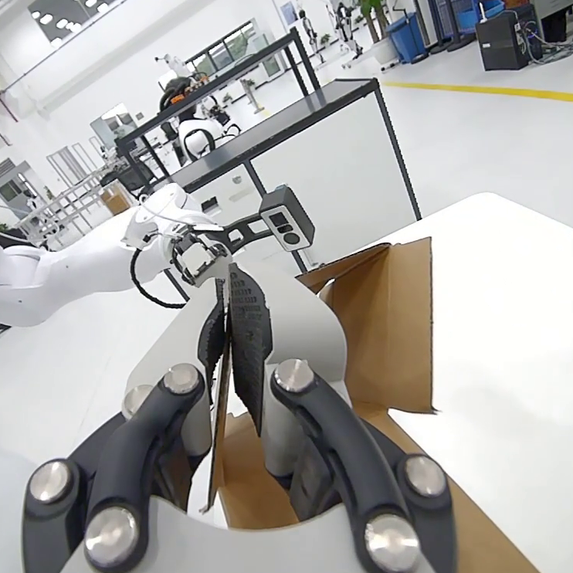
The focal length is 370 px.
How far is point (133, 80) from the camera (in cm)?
588.2
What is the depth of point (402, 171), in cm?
102.1
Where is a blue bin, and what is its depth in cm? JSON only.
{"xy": [407, 38], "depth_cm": 484.3}
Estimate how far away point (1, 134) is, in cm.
593.5
